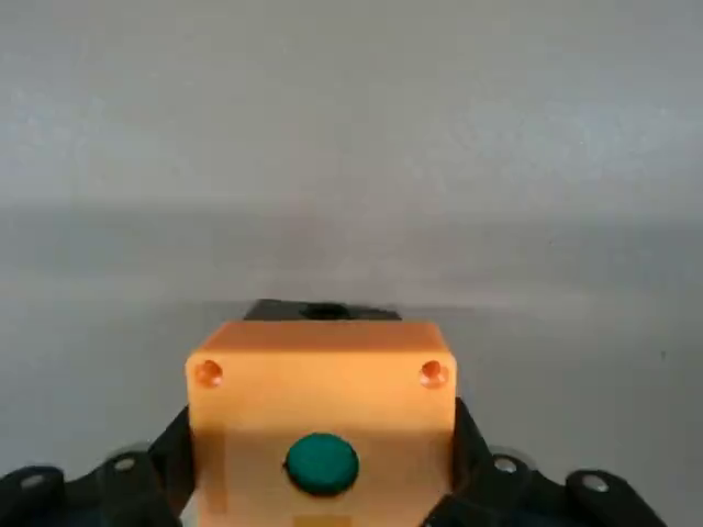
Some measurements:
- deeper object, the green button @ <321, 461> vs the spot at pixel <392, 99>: The spot at pixel <392, 99>.
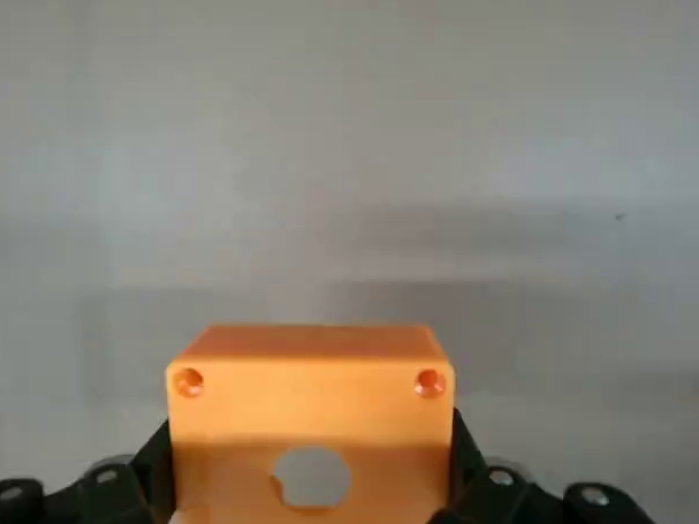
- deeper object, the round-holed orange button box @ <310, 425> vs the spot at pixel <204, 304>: The spot at pixel <204, 304>.
